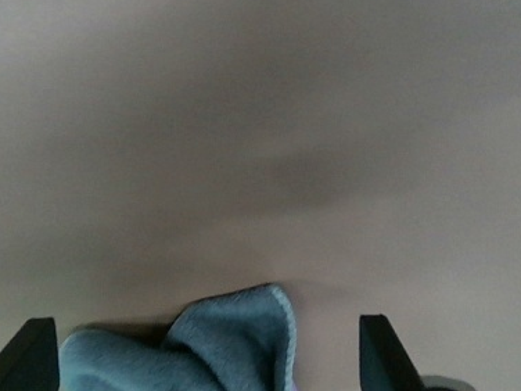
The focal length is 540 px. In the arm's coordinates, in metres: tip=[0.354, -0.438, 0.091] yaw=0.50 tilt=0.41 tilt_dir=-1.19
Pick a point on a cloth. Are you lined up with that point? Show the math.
Cloth: pixel (216, 381)
Spot straight below the gripper: (231, 141)
Error right in the picture ≈ -0.008 m
Error up in the picture ≈ -0.128 m
Picture right, in the arm's axes = (cos(yaw), sin(yaw)) = (cos(0.50), sin(0.50)) = (0.878, 0.479)
Picture up, in the arm's axes = (-sin(yaw), cos(yaw)) = (-0.479, 0.878)
Move = error right × picture right + error up × picture up = -0.008 × (0.878, 0.479) + (-0.128) × (-0.479, 0.878) = (0.054, -0.116) m
Goal = tip + move = (0.354, -0.438) + (0.054, -0.116) = (0.408, -0.554) m
Length of the move = √(0.054² + (-0.116)²) = 0.128 m
Lined up (within 0.02 m)? 0.128 ≥ 0.02, so no
